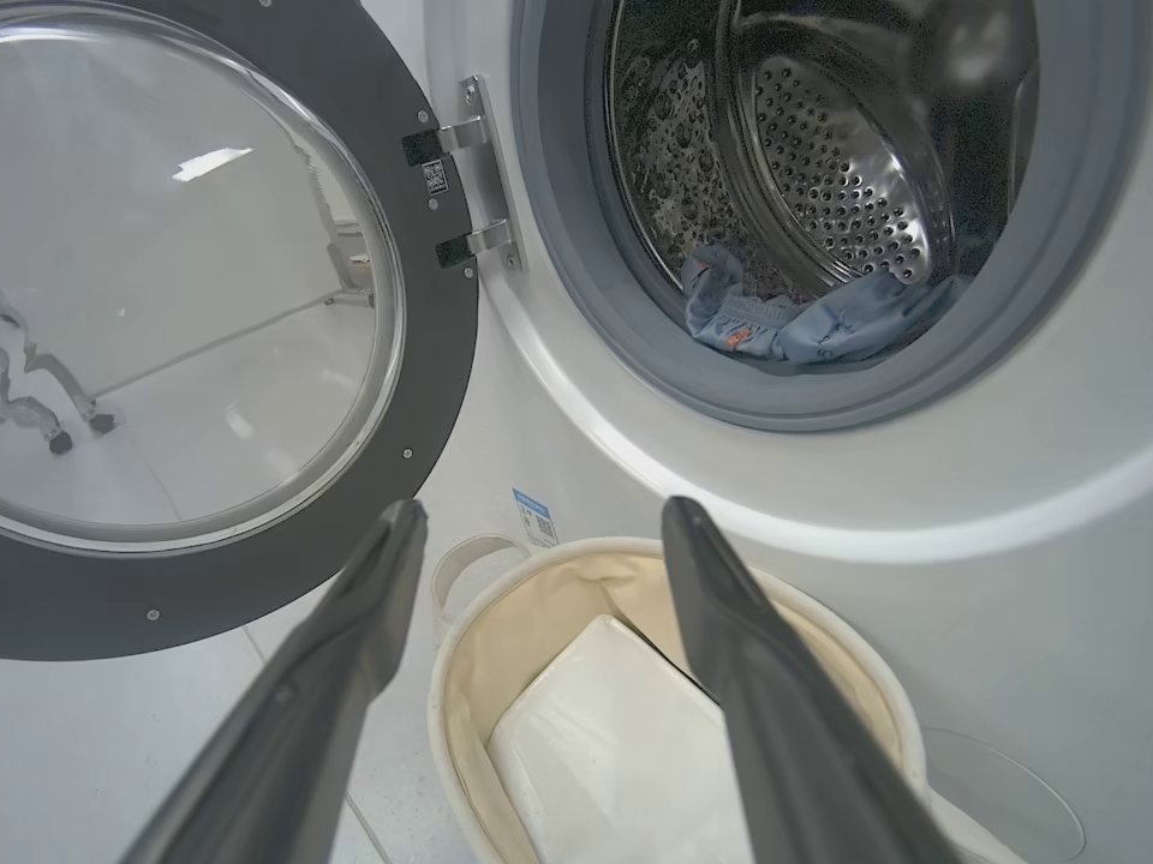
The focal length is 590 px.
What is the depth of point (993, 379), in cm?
26.6
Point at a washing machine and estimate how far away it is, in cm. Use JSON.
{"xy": [1101, 541], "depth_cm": 24.3}
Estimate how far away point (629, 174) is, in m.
0.45
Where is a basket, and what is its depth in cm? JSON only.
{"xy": [512, 624], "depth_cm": 45.9}
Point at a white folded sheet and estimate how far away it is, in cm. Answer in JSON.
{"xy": [608, 743], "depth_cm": 44.0}
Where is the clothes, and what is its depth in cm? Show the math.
Pixel: (799, 329)
Endpoints: (687, 296), (920, 325)
Span in pixels = √((920 − 687)² + (325 − 296)²) = 235 px
Physical span ≈ 15.9 cm
Distance from the camera = focal length × physical span ÷ span in pixels = 590 × 15.9 ÷ 235 = 39.9 cm
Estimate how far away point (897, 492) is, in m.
0.33
